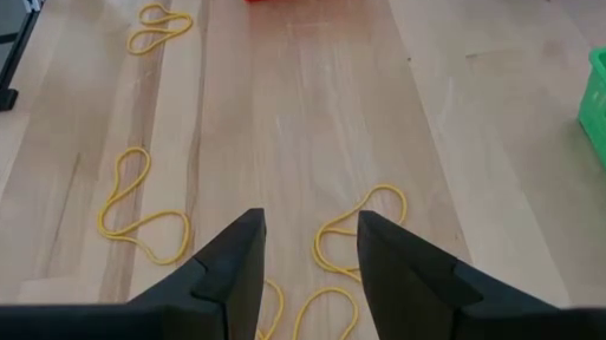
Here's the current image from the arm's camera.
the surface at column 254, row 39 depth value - 38 cm.
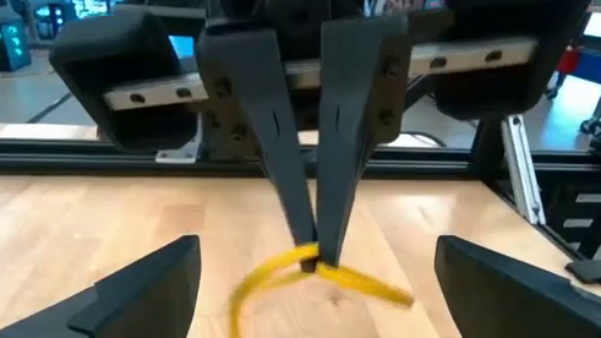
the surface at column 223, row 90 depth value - 14 cm.
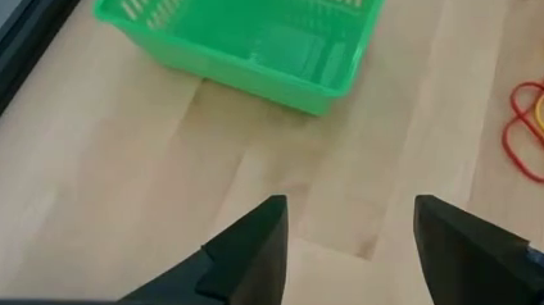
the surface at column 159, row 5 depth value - 28 cm.
